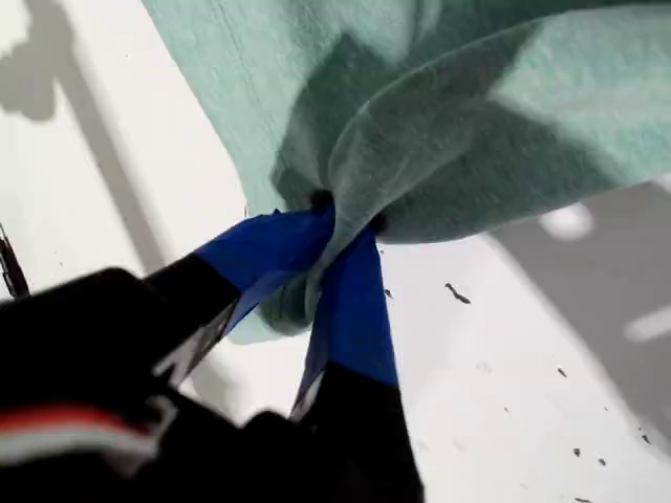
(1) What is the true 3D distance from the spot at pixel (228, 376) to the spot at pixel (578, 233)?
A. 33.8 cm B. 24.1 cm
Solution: B.
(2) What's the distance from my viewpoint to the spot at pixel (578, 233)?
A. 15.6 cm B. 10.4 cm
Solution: A.
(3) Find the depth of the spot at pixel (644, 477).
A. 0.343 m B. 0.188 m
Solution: B.
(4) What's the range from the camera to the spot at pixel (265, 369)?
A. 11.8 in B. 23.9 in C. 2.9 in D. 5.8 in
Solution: A.
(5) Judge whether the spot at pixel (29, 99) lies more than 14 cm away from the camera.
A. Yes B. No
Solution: A.
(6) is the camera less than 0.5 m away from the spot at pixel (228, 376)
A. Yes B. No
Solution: A.
